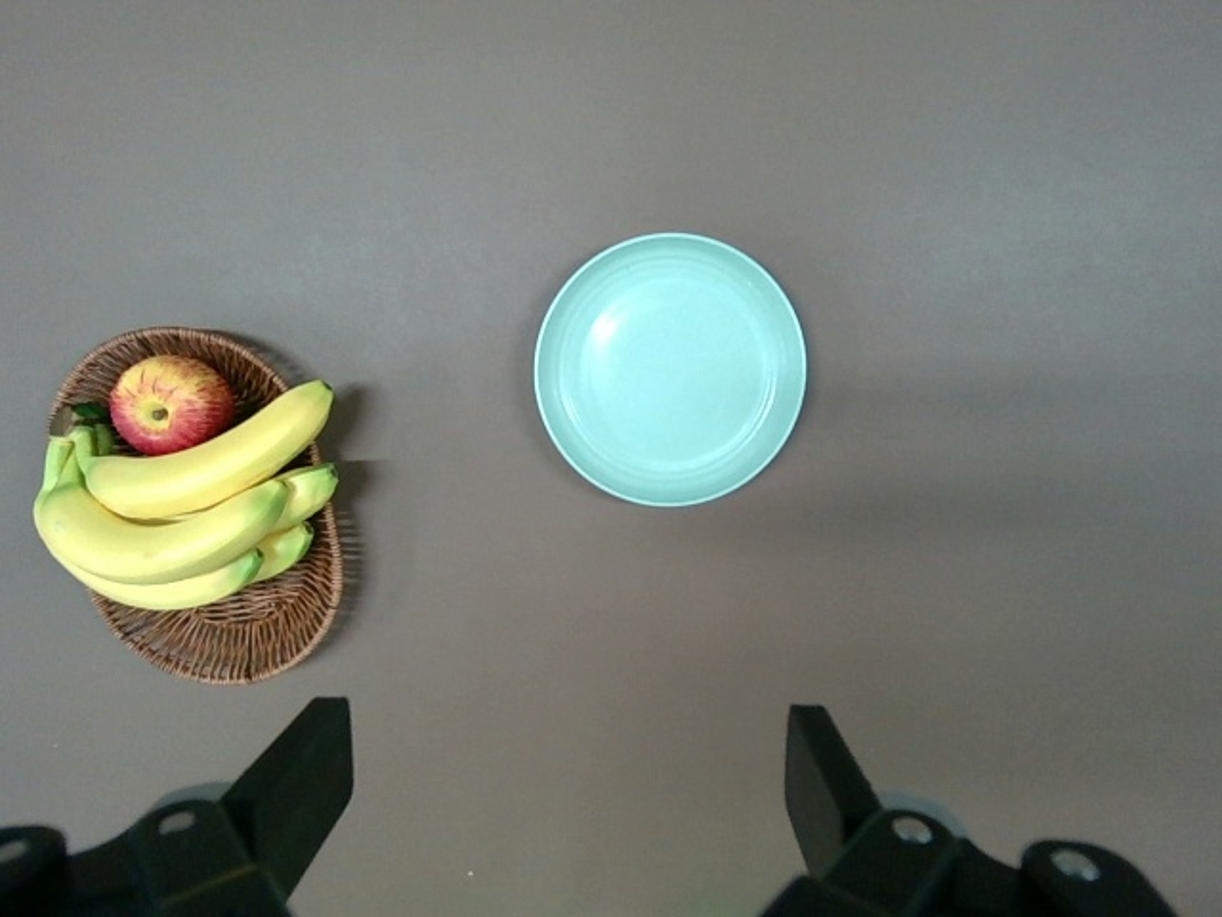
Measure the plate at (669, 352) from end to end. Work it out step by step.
True span ≈ 19.8 cm
Edge pixels: (670, 234), (670, 505)
Apparent span = 505 - 234 = 271 px
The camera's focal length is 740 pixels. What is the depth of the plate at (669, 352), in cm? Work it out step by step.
Distance from the camera = focal length × true span / apparent span = 740 × 19.8 / 271 = 54.1 cm
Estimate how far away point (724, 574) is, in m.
0.592
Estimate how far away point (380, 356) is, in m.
0.566
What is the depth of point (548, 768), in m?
0.628
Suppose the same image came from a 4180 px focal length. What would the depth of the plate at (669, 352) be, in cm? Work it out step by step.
Distance from the camera = focal length × true span / apparent span = 4180 × 19.8 / 271 = 305.4 cm
